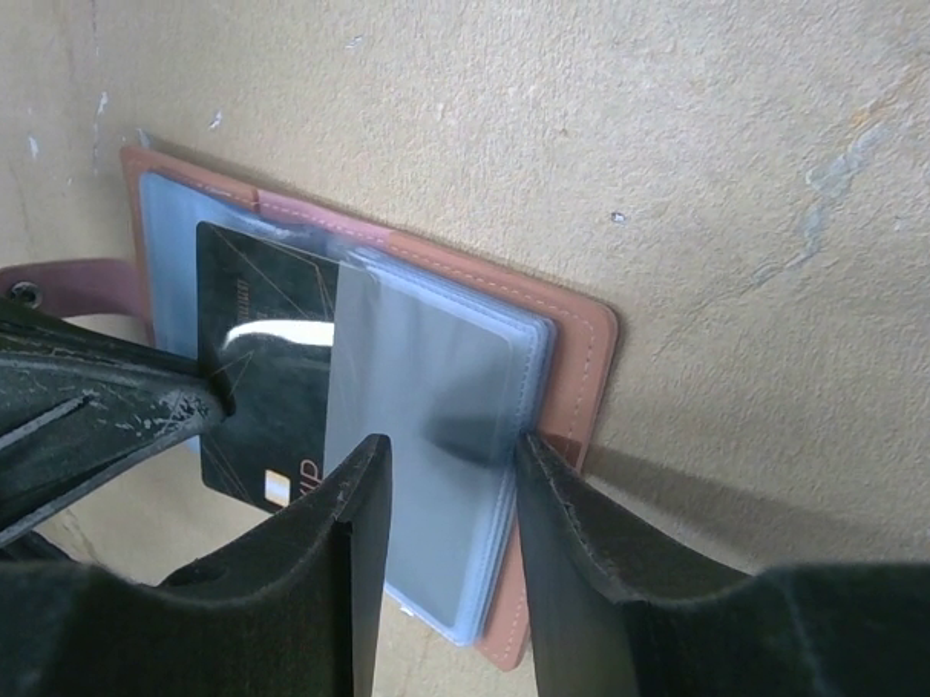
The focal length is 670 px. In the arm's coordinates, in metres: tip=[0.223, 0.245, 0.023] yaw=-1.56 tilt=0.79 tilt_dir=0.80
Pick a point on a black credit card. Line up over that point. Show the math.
Black credit card: pixel (268, 284)
Spot straight below the gripper: (467, 437)
Gap right in the picture: about -0.061 m
Gap up in the picture: about 0.029 m
Picture right, in the arm's axes = (cos(yaw), sin(yaw)) = (cos(-1.56), sin(-1.56)) = (0.011, -1.000)
Picture up, in the arm's axes = (-sin(yaw), cos(yaw)) = (1.000, 0.011)
Move = gap right * picture right + gap up * picture up = -0.061 * (0.011, -1.000) + 0.029 * (1.000, 0.011) = (0.028, 0.061) m
Target = tip + move = (0.223, 0.245) + (0.028, 0.061) = (0.251, 0.306) m
Distance to move = sqrt(0.028^2 + 0.061^2) = 0.067 m
Lined up to begin with (within 0.02 m)? 0.067 >= 0.02, so no
